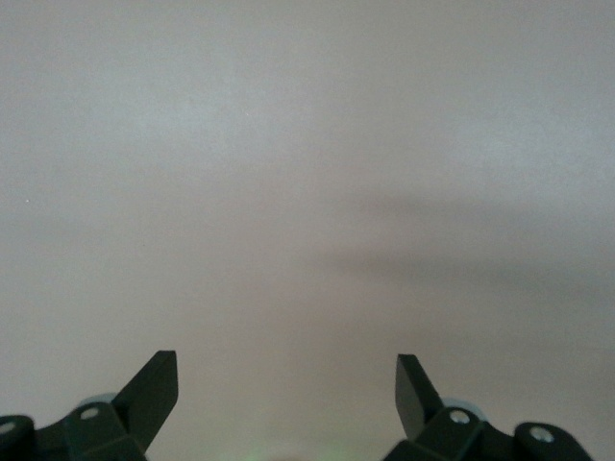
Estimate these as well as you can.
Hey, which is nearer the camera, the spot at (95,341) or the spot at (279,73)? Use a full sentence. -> Weighing the spot at (95,341) against the spot at (279,73) for camera distance, the nearer is the spot at (279,73).
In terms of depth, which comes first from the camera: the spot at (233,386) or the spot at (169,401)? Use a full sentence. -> Looking at the spot at (233,386) and the spot at (169,401), what sits nearer the lens is the spot at (169,401).
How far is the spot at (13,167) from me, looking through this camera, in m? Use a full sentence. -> From the viewpoint of this photo, the spot at (13,167) is 0.595 m away.
